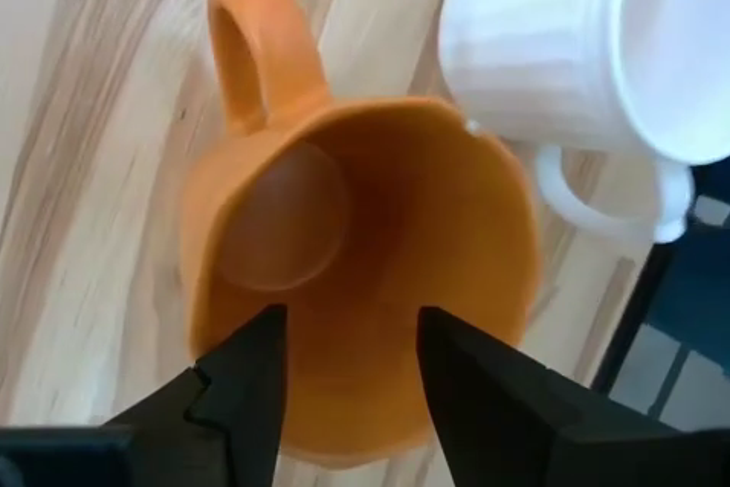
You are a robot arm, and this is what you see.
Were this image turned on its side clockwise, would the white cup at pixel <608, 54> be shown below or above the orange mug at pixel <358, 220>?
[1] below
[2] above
[1]
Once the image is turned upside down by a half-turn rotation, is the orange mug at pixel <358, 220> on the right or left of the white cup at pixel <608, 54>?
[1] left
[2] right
[2]
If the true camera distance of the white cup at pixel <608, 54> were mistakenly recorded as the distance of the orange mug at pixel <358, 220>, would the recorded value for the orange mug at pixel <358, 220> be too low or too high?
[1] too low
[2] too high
[1]
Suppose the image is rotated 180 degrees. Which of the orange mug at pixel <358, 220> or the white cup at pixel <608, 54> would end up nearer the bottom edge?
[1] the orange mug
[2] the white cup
[2]
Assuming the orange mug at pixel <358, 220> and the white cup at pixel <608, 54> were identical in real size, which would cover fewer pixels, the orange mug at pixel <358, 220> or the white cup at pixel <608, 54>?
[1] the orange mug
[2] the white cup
[1]
